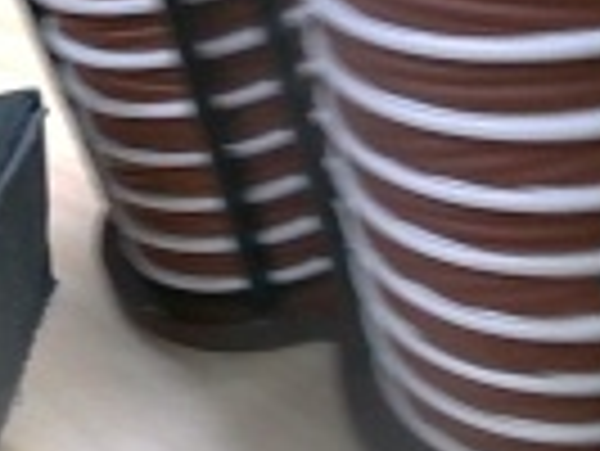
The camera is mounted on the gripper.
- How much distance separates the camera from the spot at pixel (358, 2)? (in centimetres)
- The spot at pixel (358, 2) sits about 15.6 centimetres away.
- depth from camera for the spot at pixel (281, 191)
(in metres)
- 0.251 metres, roughly.
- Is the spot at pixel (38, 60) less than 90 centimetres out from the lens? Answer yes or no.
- yes
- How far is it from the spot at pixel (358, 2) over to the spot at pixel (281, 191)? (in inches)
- About 3.9 inches, straight-line.
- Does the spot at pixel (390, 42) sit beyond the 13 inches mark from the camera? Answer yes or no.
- no
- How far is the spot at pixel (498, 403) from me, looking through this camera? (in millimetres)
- Depth: 196 millimetres.
